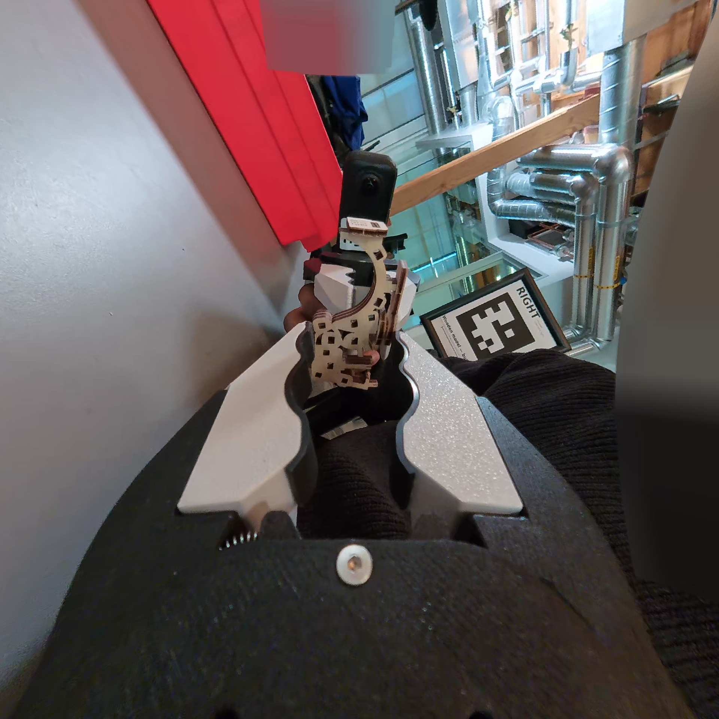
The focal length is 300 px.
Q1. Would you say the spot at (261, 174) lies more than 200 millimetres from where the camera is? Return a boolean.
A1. True

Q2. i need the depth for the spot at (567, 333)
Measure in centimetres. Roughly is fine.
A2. 301 centimetres.

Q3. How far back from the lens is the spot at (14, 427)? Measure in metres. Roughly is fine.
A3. 0.08 metres.

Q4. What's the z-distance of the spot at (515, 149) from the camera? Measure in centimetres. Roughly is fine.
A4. 245 centimetres.

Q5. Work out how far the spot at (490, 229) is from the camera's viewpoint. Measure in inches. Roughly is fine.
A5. 162 inches.

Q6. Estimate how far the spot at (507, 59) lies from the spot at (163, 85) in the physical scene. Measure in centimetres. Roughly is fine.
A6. 496 centimetres.

